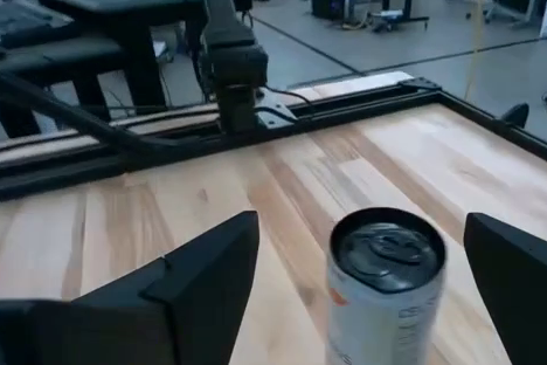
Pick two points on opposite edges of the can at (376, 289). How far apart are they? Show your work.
True size ≈ 4.9 cm
Edges: (329, 288), (441, 291)
Apparent size = √((441 − 329)² + (291 − 288)²) = 112 px
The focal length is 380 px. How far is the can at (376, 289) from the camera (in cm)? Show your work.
Depth = focal length × true size ÷ apparent size = 380 × 4.9 ÷ 112 = 16.6 cm
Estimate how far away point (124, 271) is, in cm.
36.4
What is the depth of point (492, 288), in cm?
9.1
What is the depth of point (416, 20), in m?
4.86
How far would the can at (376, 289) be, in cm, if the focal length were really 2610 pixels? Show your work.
Depth = focal length × true size ÷ apparent size = 2610 × 4.9 ÷ 112 = 114.2 cm
